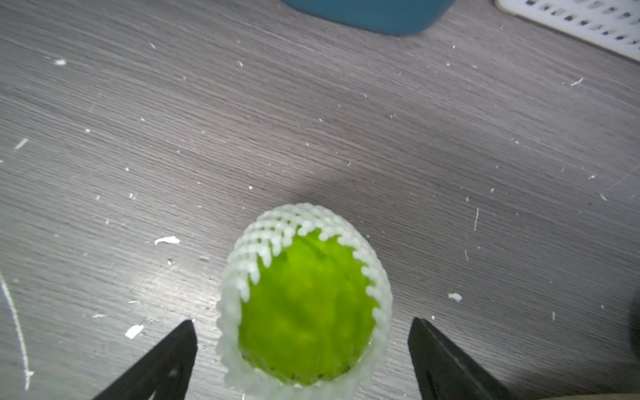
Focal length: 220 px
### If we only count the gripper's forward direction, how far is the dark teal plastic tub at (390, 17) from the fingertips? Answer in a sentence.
Only counting the approach direction, the dark teal plastic tub at (390, 17) is forward of the fingertip plane by 12.0 cm.

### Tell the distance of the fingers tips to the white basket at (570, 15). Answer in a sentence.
The white basket at (570, 15) lies roughly 26.6 cm from the fingertips.

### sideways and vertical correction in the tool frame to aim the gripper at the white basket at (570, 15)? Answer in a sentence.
Aligning the claw with the white basket at (570, 15) in the end effector's frame takes 18.7 cm right and 12.8 cm up.

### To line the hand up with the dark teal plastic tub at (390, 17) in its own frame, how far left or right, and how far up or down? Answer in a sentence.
The sideways and vertical offset from the gripper's axis to the dark teal plastic tub at (390, 17) is 5.2 cm right and 12.3 cm up.

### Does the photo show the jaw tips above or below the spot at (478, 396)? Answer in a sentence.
In the photo, the jaw tips are above the spot at (478, 396).

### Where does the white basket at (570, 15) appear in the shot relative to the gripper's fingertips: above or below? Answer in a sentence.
The white basket at (570, 15) appears above the gripper's fingertips in the shot.

